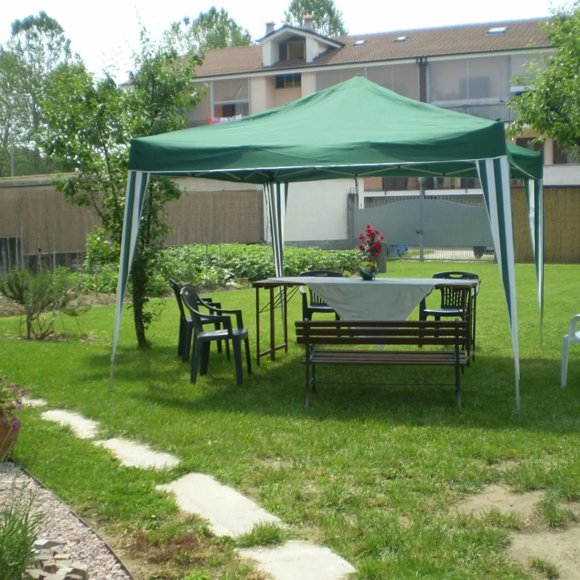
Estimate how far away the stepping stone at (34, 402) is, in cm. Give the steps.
Endpoints: (22, 401), (47, 404)
Real span ≈ 22.1 cm
Span in pixels = √((47 - 22)² + (404 - 401)²) = 25 px
Focal length ≈ 780 px
Depth = focal length × real span / span in pixels = 780 × 22.1 / 25 = 689.5 cm
